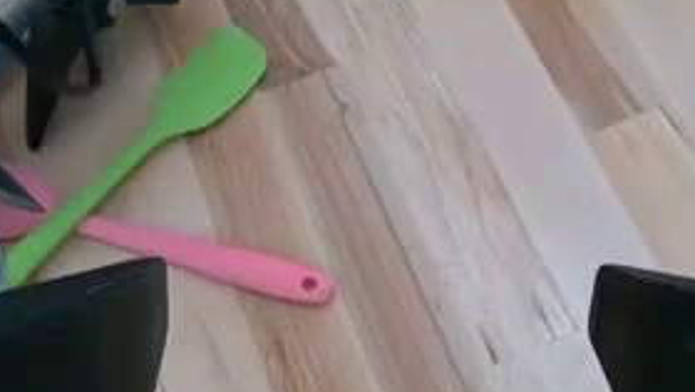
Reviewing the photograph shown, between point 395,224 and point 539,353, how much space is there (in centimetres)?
8.3

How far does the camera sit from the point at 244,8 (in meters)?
0.418

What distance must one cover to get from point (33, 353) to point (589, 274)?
0.316m

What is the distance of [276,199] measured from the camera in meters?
0.380

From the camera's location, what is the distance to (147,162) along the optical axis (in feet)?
1.287

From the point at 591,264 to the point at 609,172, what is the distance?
0.044m

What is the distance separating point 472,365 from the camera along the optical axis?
34.8 centimetres

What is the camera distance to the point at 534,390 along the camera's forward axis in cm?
34.2

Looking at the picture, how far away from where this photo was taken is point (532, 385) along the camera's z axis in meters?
0.343

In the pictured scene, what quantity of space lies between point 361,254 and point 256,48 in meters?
0.120

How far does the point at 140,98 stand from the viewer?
0.404 meters

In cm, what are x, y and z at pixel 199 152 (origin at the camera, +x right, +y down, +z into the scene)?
(-7.3, -2.1, 39.2)

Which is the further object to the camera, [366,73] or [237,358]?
[366,73]

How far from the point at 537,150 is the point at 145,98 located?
0.194 metres

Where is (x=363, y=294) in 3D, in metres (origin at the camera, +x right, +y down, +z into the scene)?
(0.007, 0.043, 0.362)

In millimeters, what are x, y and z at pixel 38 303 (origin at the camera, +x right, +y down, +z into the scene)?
(-31, 11, 79)

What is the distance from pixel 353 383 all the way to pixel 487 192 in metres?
0.105

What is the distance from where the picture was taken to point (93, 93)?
0.408m

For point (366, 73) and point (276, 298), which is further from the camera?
point (366, 73)

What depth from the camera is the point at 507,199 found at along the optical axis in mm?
371
